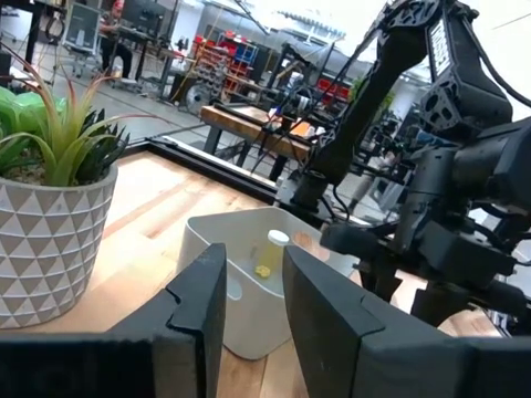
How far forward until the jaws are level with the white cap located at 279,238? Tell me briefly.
That'd be 31.0 centimeters.

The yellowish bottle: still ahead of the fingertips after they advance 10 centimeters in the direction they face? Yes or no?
Yes.

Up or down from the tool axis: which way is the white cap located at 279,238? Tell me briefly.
The gripper should go down.

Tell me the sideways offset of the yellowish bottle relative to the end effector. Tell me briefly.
It comes to 4.4 centimeters right.

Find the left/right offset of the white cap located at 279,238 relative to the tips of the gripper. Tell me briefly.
It's 5.5 centimeters right.

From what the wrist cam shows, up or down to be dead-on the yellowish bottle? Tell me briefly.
Needs to go down.

